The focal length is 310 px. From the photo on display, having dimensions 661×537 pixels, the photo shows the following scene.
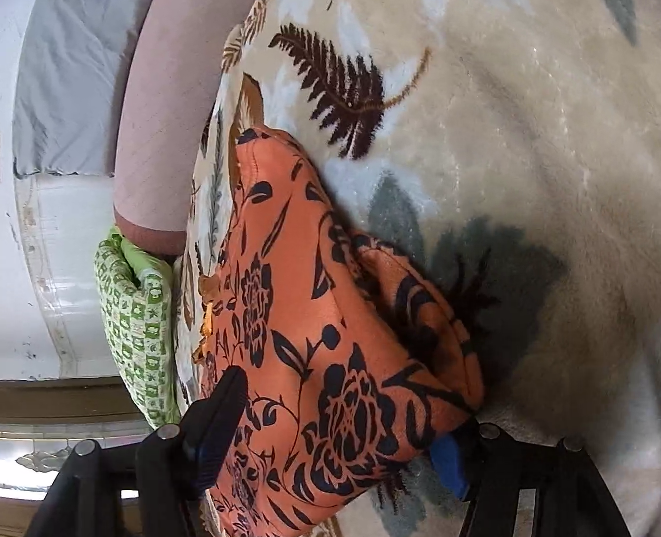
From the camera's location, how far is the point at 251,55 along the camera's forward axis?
0.302 meters

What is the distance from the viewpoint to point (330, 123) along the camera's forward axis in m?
0.171

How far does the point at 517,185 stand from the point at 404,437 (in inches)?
3.39

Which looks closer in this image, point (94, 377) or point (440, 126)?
point (440, 126)

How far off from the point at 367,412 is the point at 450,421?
32 mm

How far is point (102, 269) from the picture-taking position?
674 millimetres

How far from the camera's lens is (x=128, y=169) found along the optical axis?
1.800 ft

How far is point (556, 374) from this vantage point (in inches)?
2.72

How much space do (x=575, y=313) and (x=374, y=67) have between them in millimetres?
139

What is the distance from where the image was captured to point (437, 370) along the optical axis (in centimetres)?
9.5

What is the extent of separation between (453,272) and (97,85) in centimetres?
79.0

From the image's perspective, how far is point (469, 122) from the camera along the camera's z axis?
0.300ft

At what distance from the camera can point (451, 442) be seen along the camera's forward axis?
0.074 m

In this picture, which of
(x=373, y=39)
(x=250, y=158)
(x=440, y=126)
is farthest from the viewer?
(x=250, y=158)

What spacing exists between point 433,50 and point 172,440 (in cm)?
16.0

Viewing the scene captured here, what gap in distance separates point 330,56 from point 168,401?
86.7 centimetres

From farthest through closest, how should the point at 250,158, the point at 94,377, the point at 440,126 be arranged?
1. the point at 94,377
2. the point at 250,158
3. the point at 440,126

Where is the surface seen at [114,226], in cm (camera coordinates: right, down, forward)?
(-67.7, -14.5, 79.2)

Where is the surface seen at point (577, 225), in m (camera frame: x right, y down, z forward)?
(0.067, -0.013, 0.063)

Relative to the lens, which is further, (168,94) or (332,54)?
(168,94)

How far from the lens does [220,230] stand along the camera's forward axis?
37.4cm

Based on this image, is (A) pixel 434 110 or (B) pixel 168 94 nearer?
(A) pixel 434 110

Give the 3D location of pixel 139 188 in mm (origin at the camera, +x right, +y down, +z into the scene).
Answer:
(-414, -183, 564)
